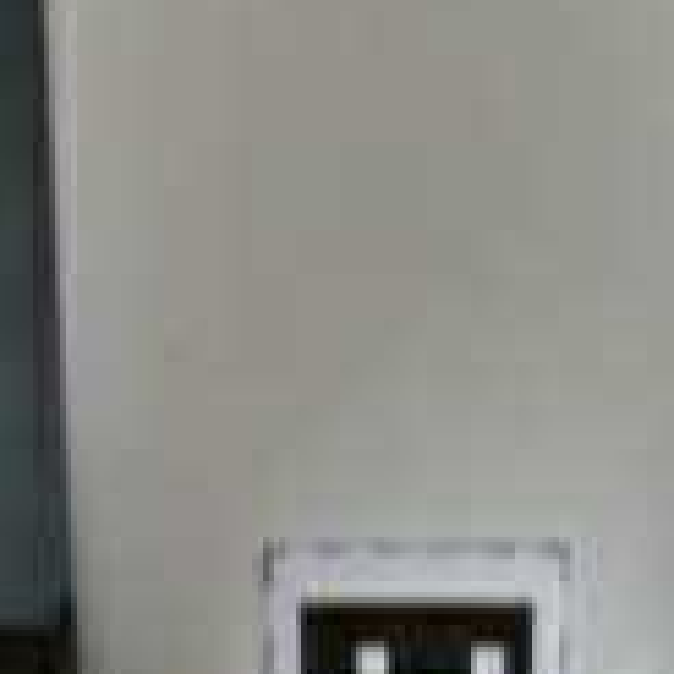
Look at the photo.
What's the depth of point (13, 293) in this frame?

approx. 11.2 in

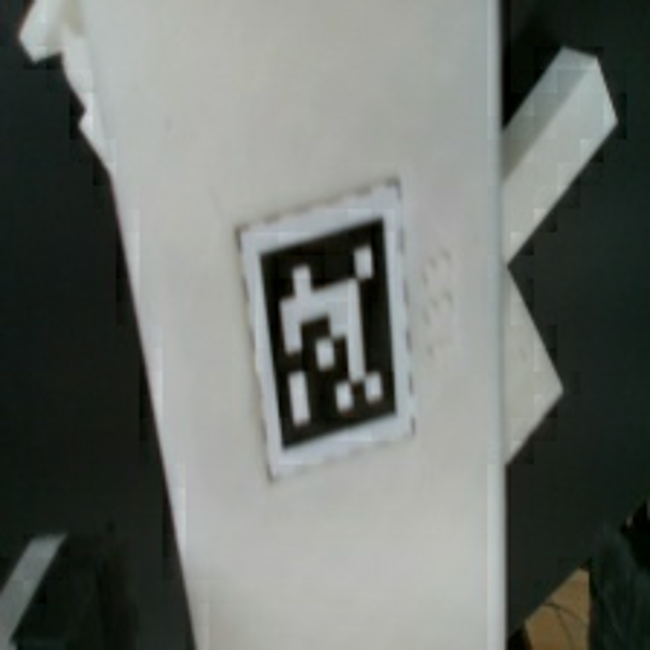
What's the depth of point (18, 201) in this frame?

approx. 9.2 in

